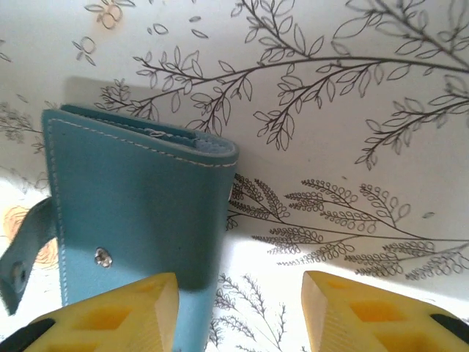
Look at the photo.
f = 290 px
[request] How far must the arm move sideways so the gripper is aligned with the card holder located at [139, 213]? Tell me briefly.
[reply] Best guess: 3.4 cm to the left.
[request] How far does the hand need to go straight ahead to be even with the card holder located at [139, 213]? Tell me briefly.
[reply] 1.4 cm ahead.
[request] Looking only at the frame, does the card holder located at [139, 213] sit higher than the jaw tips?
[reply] Yes.
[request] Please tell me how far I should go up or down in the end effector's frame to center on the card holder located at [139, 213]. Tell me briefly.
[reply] Move 1.9 cm up.
